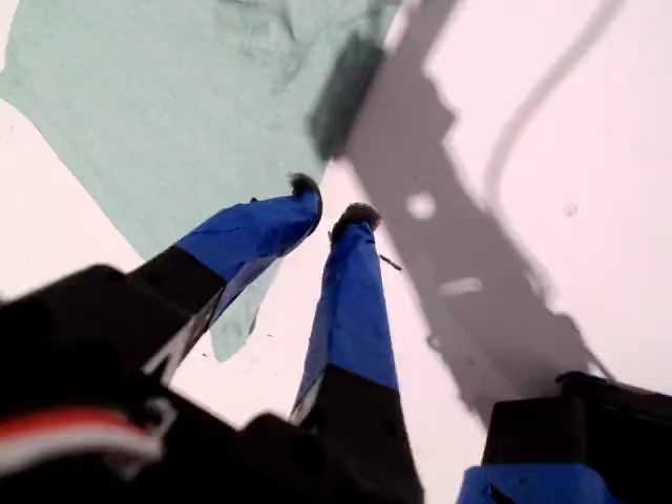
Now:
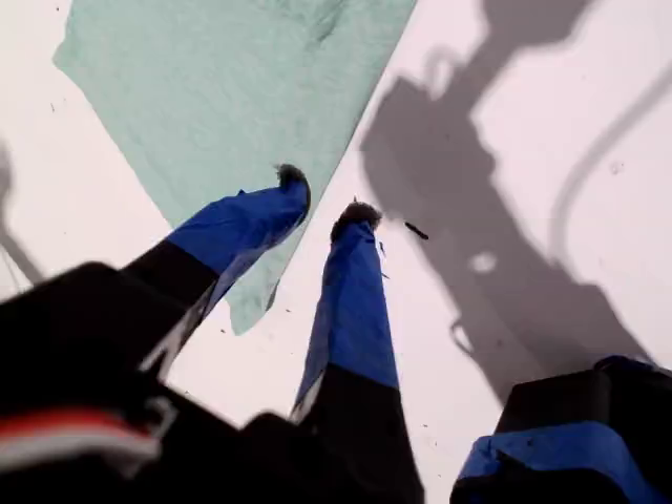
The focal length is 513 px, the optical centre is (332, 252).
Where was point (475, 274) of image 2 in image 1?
[449, 299]
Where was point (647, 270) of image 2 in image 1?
[601, 298]
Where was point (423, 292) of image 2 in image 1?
[399, 318]
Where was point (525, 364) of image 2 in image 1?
[496, 380]
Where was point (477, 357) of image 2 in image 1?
[451, 371]
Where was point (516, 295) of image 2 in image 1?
[485, 320]
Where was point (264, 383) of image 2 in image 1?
[249, 403]
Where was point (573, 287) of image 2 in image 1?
[536, 312]
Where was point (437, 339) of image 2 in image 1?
[414, 360]
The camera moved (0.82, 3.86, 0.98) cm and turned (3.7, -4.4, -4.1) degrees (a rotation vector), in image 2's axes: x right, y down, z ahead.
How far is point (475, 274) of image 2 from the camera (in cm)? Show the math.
In image 1: (449, 299)
Lens distortion: small
With the camera's turn undone = (449, 299) rotated by (-3.7, 4.4, 4.1) degrees = (487, 344)
Disparity in y = 344 - 274 = 70 px
Pixels from centre = 344 - 252 = 92 px
Depth = (focal length * move down - pixels from centre * move ahead) / disparity = (513 * 3.86 - 92 * 0.98) / 70 = (1980.18 - 90.16) / 70 = 1890.02 / 70 = 27.0 cm
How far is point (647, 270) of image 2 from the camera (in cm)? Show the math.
In image 1: (601, 298)
Lens distortion: small
With the camera's turn undone = (601, 298) rotated by (-3.7, 4.4, 4.1) degrees = (651, 356)
Disparity in y = 356 - 270 = 86 px
Pixels from centre = 356 - 252 = 104 px
Depth = (focal length * move down - pixels from centre * move ahead) / disparity = (513 * 3.86 - 104 * 0.98) / 86 = (1980.18 - 101.92) / 86 = 1878.26 / 86 = 21.8 cm
